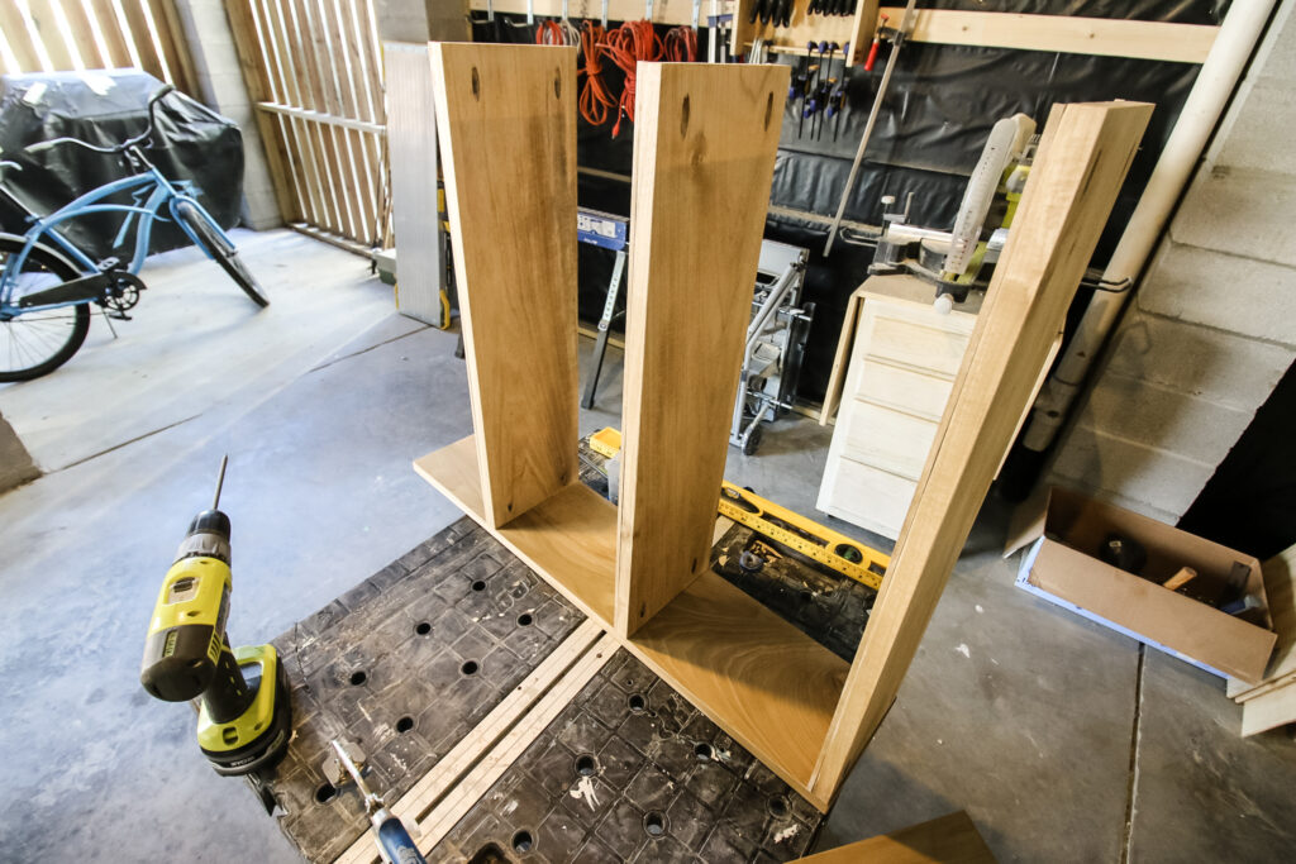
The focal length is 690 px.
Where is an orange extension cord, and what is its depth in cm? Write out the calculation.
Location: (629, 58)
Edge pixels: (615, 137), (638, 20)
Size in pixels = √((638 − 615)² + (137 − 20)²) = 119 px
Real size ≈ 30.1 cm
Depth = focal length × real size / size in pixels = 690 × 30.1 / 119 = 174.5 cm
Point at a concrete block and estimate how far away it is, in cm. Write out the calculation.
Location: (1163, 419)
Edge pixels: (1085, 400), (1240, 434)
Size in pixels = √((1240 − 1085)² + (434 − 400)²) = 159 px
Real size ≈ 31.3 cm
Depth = focal length × real size / size in pixels = 690 × 31.3 / 159 = 135.8 cm
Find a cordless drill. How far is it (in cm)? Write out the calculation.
Location: (210, 657)
Edge pixels: (220, 461), (247, 773)
Size in pixels = √((247 − 220)² + (773 − 461)²) = 313 px
Real size ≈ 34.1 cm
Depth = focal length × real size / size in pixels = 690 × 34.1 / 313 = 75.2 cm
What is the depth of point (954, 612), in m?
1.42
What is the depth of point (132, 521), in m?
1.51
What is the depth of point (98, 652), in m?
1.25
